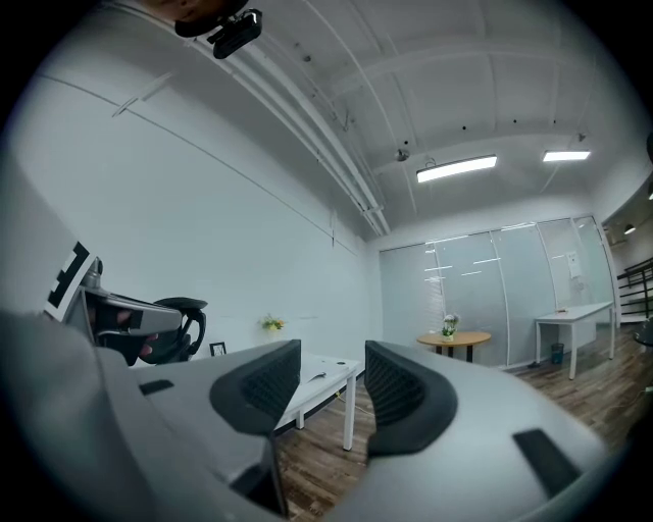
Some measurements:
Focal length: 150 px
<question>How far from the camera would you say the spot at pixel (296,305) is? Tell me briefly.</question>
<answer>Depth: 1.42 m.</answer>
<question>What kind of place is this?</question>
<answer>An indoor office space</answer>
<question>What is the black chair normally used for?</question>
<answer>Sitting on</answer>
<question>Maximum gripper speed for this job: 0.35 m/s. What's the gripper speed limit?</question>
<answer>0.35 m/s</answer>
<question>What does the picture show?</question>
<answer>A fisheye view of a white-walled office with tables, a black chair, frosted glass panels and a wood-look floor, with the gripper's jaws in the foreground.</answer>
<question>Looking at this photo, would you say the point @ (317,375) is nearer to the camera than the spot at pixel (238,254)?</question>
<answer>yes</answer>
